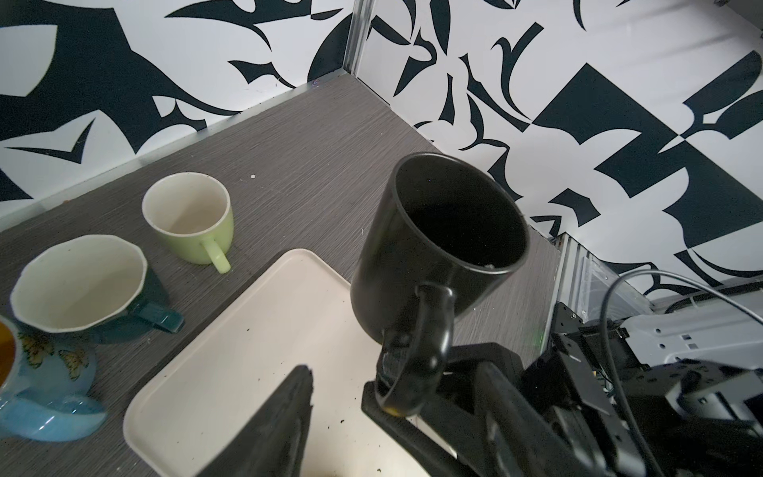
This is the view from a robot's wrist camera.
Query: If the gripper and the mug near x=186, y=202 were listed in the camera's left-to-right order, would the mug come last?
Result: no
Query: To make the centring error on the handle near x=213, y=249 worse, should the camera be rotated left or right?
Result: right
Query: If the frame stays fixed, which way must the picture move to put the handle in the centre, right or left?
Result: right
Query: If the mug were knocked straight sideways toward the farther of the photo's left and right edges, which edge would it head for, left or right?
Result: right
